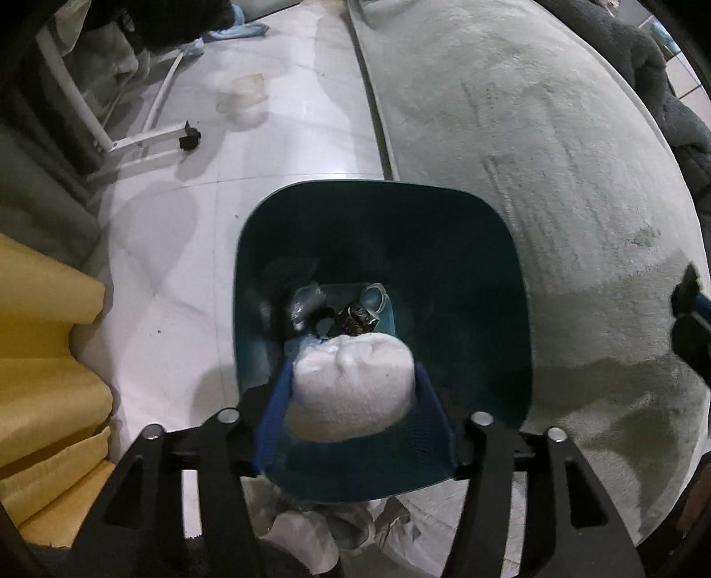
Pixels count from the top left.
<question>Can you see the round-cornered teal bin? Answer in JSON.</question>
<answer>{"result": true}</answer>
